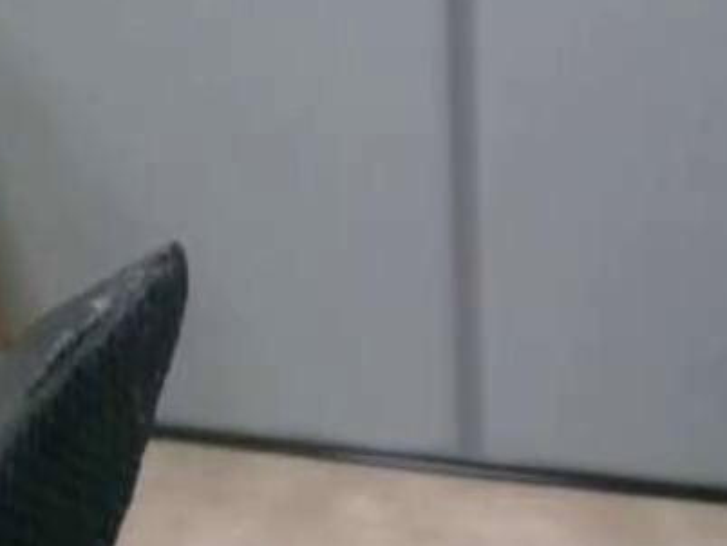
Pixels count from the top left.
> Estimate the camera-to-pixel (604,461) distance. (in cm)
~87.9 centimeters.
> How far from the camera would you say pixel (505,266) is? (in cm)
~84.3 centimeters.
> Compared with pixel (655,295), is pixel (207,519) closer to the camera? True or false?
False.
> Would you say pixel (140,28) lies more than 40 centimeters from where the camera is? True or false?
True.
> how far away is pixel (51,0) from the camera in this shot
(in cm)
~91.4 centimeters.
